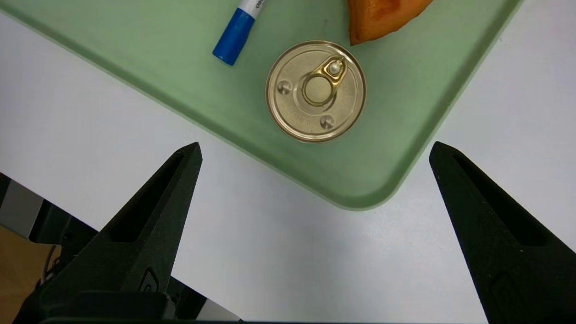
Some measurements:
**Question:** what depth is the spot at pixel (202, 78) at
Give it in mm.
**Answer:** I'd estimate 241 millimeters.

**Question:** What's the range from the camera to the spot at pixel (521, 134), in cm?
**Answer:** The spot at pixel (521, 134) sits about 21.5 centimeters away.

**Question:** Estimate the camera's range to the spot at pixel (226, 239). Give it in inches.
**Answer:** Roughly 10.3 inches from the viewpoint.

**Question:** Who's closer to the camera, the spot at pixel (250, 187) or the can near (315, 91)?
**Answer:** The can near (315, 91) is closer to the camera.

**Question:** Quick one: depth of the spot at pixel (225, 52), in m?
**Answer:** Roughly 0.221 meters from the viewpoint.

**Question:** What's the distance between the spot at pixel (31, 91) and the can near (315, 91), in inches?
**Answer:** Somewhere around 10.2 inches.

